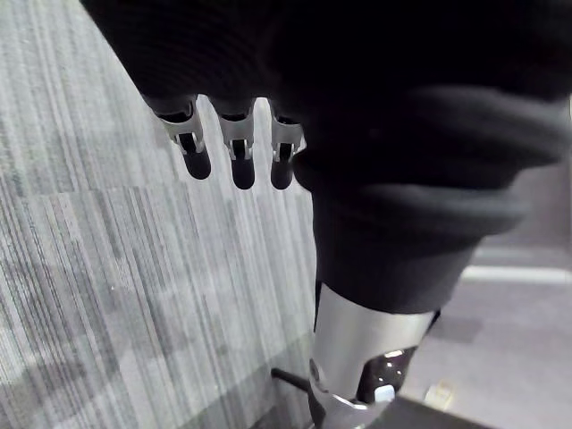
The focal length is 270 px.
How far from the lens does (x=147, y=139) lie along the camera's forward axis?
594mm

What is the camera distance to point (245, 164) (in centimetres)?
16.9

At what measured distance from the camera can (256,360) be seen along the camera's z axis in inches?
30.93

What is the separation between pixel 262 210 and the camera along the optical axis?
0.82 meters

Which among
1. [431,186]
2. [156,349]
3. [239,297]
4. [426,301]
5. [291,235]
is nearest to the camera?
[431,186]

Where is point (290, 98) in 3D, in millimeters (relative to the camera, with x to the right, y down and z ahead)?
(0, -30, 64)

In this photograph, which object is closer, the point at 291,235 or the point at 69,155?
the point at 69,155

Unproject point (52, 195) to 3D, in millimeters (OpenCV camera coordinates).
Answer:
(-428, -53, 479)

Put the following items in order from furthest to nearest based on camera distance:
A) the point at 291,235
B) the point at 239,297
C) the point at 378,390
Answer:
the point at 291,235 > the point at 239,297 > the point at 378,390

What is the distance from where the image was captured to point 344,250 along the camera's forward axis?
79 mm

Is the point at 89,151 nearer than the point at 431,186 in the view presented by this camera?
No

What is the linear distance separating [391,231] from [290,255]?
0.83 metres

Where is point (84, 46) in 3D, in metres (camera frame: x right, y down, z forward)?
(-0.401, -0.346, 0.514)

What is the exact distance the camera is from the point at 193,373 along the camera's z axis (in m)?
0.65

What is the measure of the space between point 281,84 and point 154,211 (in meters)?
0.62

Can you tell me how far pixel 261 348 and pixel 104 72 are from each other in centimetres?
77.8

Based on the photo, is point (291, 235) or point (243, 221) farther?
point (291, 235)

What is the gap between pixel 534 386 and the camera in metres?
1.04

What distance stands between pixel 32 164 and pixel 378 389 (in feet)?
2.04

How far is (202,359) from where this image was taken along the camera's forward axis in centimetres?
67.2

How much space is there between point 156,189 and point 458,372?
141.9 cm

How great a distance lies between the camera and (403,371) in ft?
0.34

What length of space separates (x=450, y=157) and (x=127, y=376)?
0.70m
